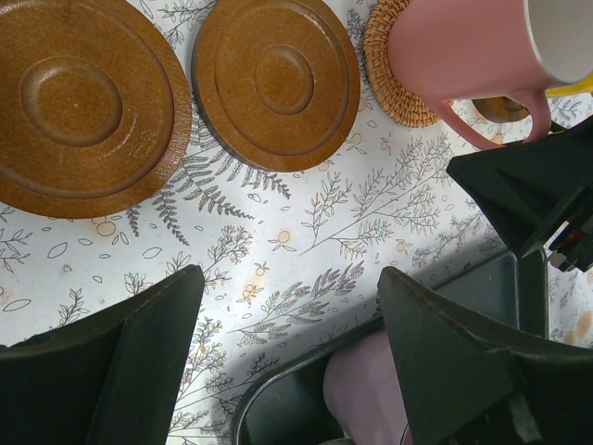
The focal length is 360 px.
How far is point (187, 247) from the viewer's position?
212mm

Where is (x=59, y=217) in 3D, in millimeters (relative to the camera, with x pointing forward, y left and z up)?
(169, 113, 5)

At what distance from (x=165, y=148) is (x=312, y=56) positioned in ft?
0.355

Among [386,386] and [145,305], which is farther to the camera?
[386,386]

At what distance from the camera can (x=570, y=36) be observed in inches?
7.57

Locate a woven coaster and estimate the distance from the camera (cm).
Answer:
[393,79], 25.7 cm

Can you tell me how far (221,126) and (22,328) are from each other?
144mm

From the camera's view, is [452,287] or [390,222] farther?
[452,287]

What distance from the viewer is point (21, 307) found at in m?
0.176

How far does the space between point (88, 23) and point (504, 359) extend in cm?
20.5

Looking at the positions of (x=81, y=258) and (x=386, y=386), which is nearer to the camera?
(x=81, y=258)

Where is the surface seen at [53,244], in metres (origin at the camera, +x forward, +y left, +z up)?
(0.179, 0.123, -0.008)

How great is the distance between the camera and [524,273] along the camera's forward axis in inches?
14.81

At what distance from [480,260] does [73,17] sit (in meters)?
0.359

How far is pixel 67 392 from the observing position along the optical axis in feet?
0.204

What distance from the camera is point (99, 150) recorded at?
0.576ft

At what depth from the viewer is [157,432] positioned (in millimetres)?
102

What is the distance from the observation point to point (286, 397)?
0.257m
